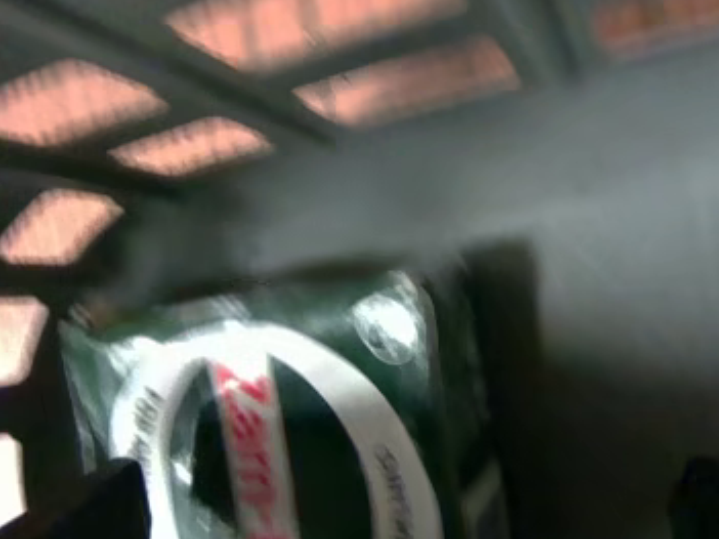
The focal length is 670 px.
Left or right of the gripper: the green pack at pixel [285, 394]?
I'm going with left.

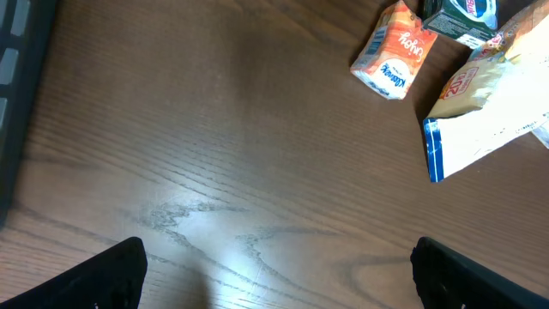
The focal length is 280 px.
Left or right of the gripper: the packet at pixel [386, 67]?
I'm going with right.

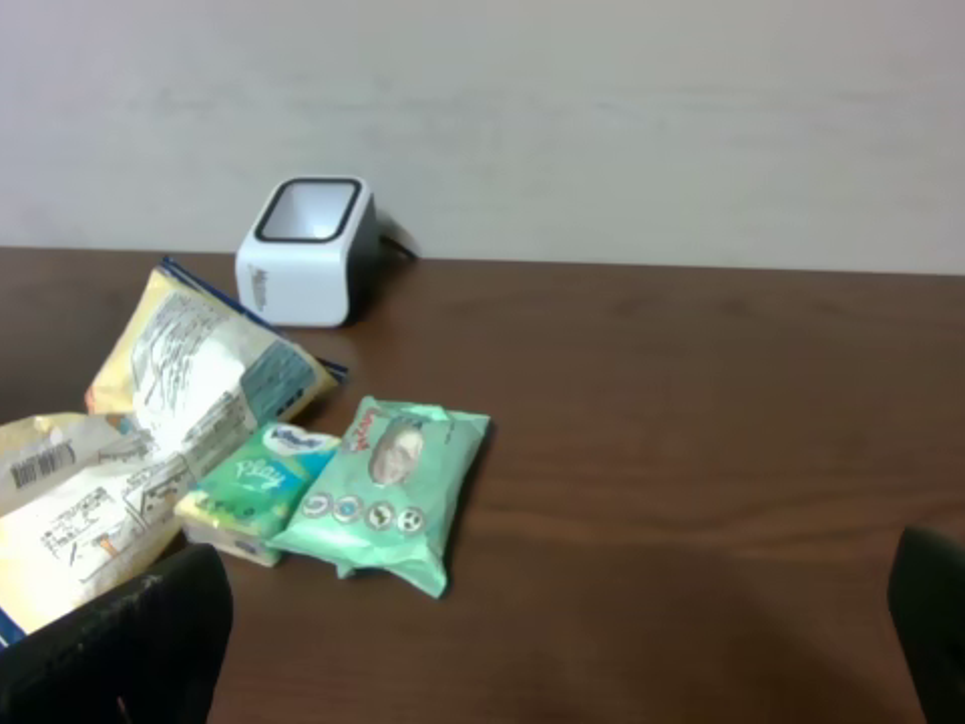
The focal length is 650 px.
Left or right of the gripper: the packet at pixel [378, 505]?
I'm going with left.

